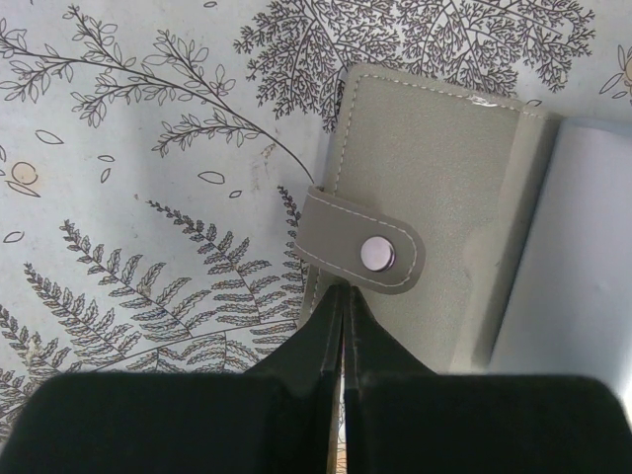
Operator: Compared with the spot at [417, 369], is the spot at [441, 208] farther from the camera? (Y/N)
Robot: Y
Operator: I'd like the distance from the camera to the spot at [201, 160]. A rough figure will do.
Robot: 143 millimeters, roughly.
Operator: distance camera the spot at [578, 235]
A rough figure will do.
Robot: Its depth is about 128 millimeters.
Operator: What's the camera depth reading for the spot at [469, 237]? A rough figure will do.
Robot: Its depth is about 145 millimeters.
Operator: Tell me the distance from the viewpoint to the spot at [92, 319]. A rough figure will do.
Robot: The spot at [92, 319] sits about 152 millimeters away.
Operator: What distance is the spot at [221, 336] from the camera at? A rough figure will do.
Robot: 154 millimeters.
